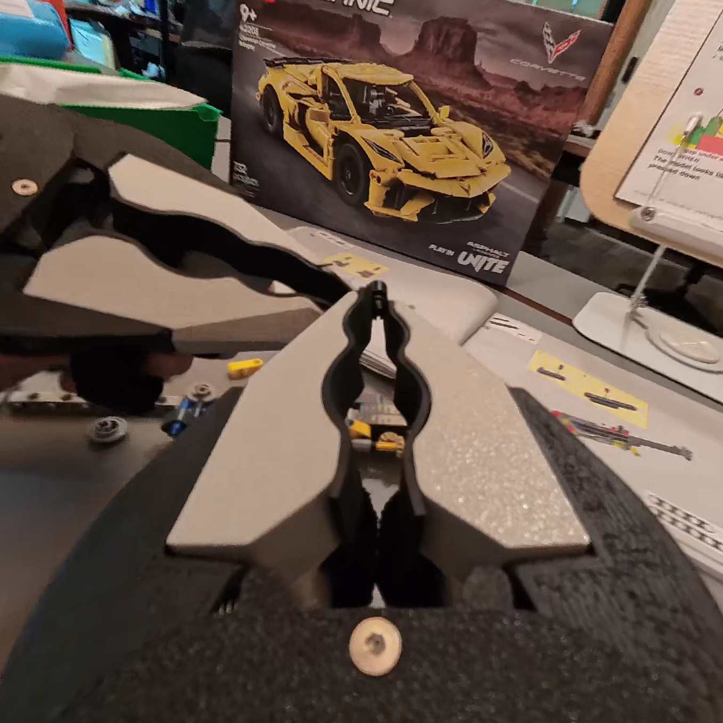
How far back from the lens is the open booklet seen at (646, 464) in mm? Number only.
297
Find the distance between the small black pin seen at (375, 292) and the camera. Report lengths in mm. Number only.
138
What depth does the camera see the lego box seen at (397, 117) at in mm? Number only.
457
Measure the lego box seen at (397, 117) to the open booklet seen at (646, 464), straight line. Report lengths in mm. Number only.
410
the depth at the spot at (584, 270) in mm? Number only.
2639
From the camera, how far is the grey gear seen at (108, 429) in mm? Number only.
242
